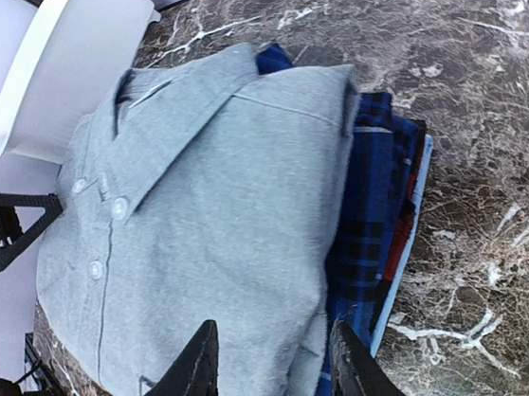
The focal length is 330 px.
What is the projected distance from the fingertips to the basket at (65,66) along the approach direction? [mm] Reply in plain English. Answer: Along where the gripper points, the separation between its tips and the basket at (65,66) is 310 mm.
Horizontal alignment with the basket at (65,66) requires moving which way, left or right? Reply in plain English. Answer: Relative to the end effector, the basket at (65,66) falls on the left.
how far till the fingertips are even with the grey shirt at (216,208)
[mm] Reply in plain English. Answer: The approach-axis offset between the TCP and the grey shirt at (216,208) is 65 mm.
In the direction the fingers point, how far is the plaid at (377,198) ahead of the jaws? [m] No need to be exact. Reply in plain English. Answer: Along where the gripper points, the separation between its tips and the plaid at (377,198) is 0.06 m.
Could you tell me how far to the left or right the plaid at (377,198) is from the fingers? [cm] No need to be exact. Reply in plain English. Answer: To be in line with the plaid at (377,198), the fingertips should slide 5 cm right.
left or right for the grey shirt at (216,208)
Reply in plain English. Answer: The grey shirt at (216,208) is positioned to the gripper's left.
